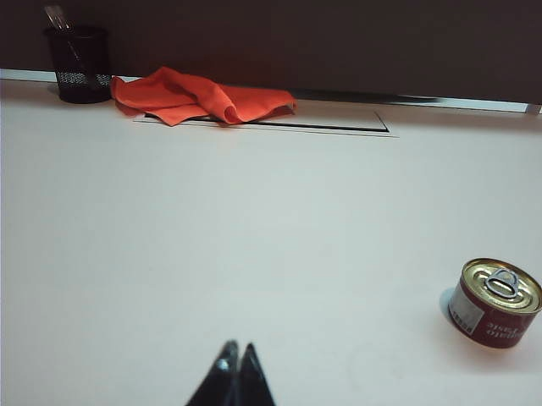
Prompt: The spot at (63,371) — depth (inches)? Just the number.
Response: 9.3

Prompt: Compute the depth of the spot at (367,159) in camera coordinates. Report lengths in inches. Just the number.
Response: 20.6

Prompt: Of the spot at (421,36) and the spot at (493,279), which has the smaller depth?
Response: spot at (493,279)

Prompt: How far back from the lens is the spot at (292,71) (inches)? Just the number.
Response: 27.0

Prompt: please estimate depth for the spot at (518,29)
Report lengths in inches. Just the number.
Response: 25.4

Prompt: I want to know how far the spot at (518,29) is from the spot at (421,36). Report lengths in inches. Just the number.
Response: 6.4

